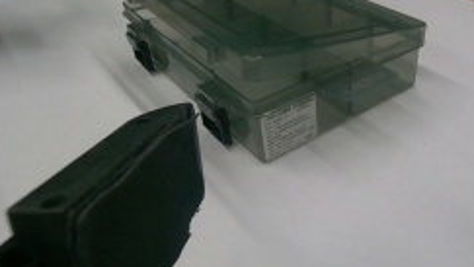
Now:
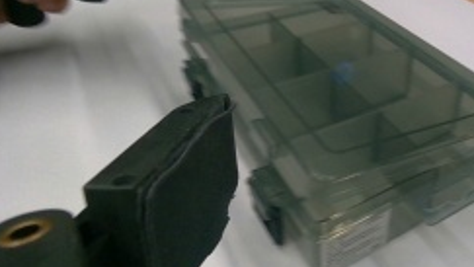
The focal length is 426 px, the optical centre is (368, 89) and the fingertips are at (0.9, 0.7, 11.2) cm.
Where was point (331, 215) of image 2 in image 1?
[265, 96]
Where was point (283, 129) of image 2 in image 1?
[220, 36]
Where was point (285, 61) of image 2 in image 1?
[221, 14]
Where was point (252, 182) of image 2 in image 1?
[199, 95]
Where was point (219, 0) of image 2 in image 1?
out of view
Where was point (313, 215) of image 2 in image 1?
[249, 96]
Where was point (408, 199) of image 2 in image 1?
[329, 91]
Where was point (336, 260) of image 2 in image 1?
[276, 143]
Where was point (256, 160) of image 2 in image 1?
[202, 79]
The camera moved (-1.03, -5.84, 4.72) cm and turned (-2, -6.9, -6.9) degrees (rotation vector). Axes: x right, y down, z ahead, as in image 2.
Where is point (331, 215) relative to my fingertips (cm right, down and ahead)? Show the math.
Same point in image 1: (265, 96)
Lens distortion: small
Without the rotation = (265, 96) rotated by (2, 6.9, 6.9) degrees = (319, 72)
Shift in y = 72 − 215 = -143 px
Pixels from centre = 72 − 89 = -17 px
Depth = (focal length × move down − pixels from centre × move ahead) ÷ shift = (426 × (-5.84) − (-17) × 4.72) ÷ (-143) = (-2487.84 − (-80.24)) ÷ (-143) = -2407.6 ÷ (-143) = 16.8 cm
Right of the camera = (x − centre x) × depth ÷ focal length = (331 − 368) × 16.8 ÷ 426 = -1.5 cm
Down from the camera = (y − centre y) × depth ÷ focal length = (215 − 89) × 16.8 ÷ 426 = 5.0 cm
From the fingertips = (right, down, depth) − fingertips = (-1.5, 5.0, 16.8) − (0.9, 0.7, 11.2) = (-2.4, 4.3, 5.6) cm
Between the fingers? no
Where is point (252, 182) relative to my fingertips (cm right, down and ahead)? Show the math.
Same point in image 1: (199, 95)
Lens distortion: small
Without the rotation = (199, 95) rotated by (2, 6.9, 6.9) degrees = (257, 64)
Shift in y = 64 − 182 = -118 px
Pixels from centre = 64 − 89 = -25 px
Depth = (focal length × move down − pixels from centre × move ahead) ÷ shift = (426 × (-5.84) − (-25) × 4.72) ÷ (-118) = (-2487.84 − (-118)) ÷ (-118) = -2369.84 ÷ (-118) = 20.1 cm
Right of the camera = (x − centre x) × depth ÷ focal length = (252 − 368) × 20.1 ÷ 426 = -5.5 cm
Down from the camera = (y − centre y) × depth ÷ focal length = (182 − 89) × 20.1 ÷ 426 = 4.4 cm
From the fingertips = (right, down, depth) − fingertips = (-5.5, 4.4, 20.1) − (0.9, 0.7, 11.2) = (-6.4, 3.7, 8.9) cm
Between the fingers? no
